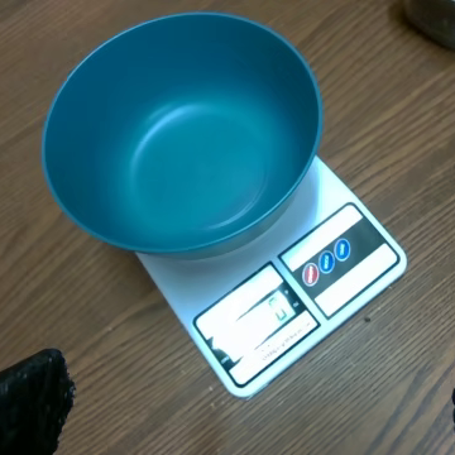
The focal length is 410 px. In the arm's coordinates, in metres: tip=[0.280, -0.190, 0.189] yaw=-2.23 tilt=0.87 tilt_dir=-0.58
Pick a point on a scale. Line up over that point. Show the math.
Scale: at (262, 298)
Spot straight below the gripper: (294, 396)
Error right in the picture ≈ -0.021 m
Error up in the picture ≈ 0.061 m
Picture right, in the arm's axes = (cos(yaw), sin(yaw)) = (cos(-2.23), sin(-2.23)) = (-0.612, -0.790)
Picture up, in the arm's axes = (-sin(yaw), cos(yaw)) = (0.790, -0.612)
Move = error right × picture right + error up × picture up = -0.021 × (-0.612, -0.790) + 0.061 × (0.790, -0.612) = (0.061, -0.021) m
Target = tip + move = (0.280, -0.190) + (0.061, -0.021) = (0.341, -0.211) m
Distance to move = √(0.061² + (-0.021)²) = 0.065 m
Lined up before moving (within 0.02 m)? 0.065 ≥ 0.02, so no
